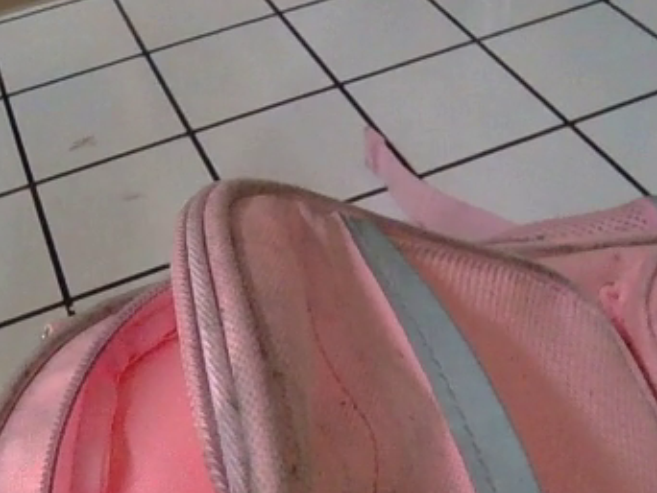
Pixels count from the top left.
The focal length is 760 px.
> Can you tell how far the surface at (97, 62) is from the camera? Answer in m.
0.527 m
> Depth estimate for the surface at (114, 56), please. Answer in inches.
20.8 in
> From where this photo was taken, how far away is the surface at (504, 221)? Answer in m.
0.404 m
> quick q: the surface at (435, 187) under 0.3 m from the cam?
no
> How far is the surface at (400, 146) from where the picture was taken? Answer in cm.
45.1 cm
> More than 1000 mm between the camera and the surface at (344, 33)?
no
